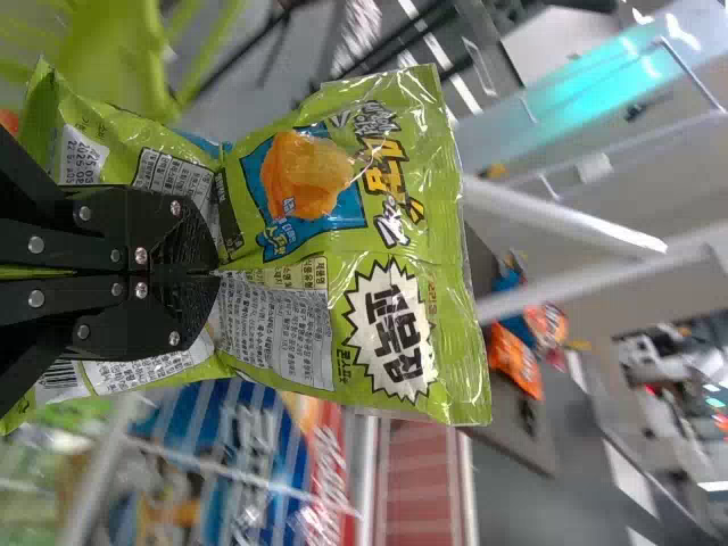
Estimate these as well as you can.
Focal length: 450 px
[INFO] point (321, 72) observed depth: 265.2 centimeters
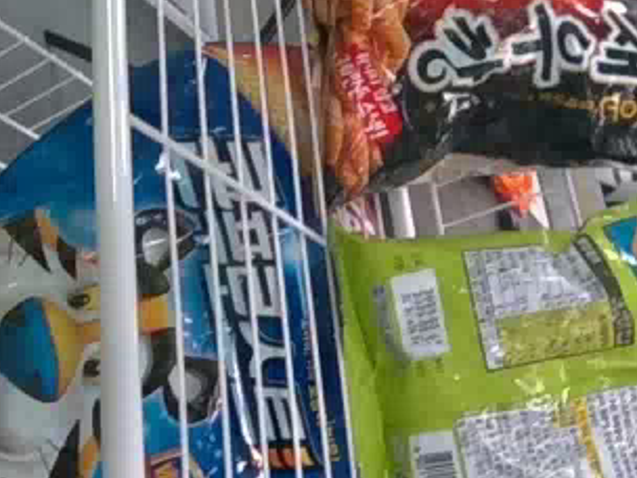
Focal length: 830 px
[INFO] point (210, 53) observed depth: 44.8 centimeters
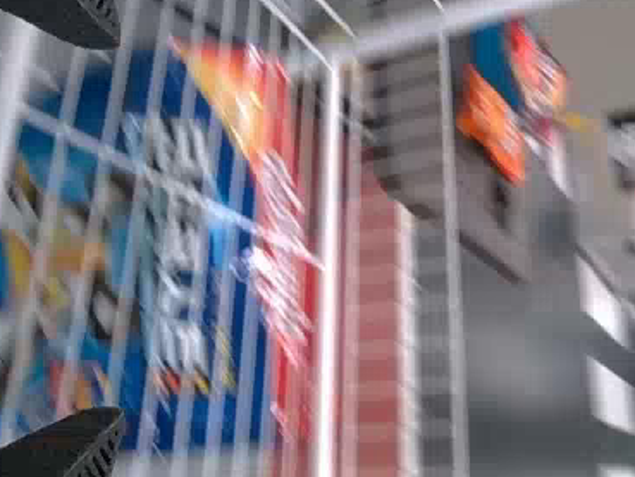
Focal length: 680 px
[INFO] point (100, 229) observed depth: 44.2 centimeters
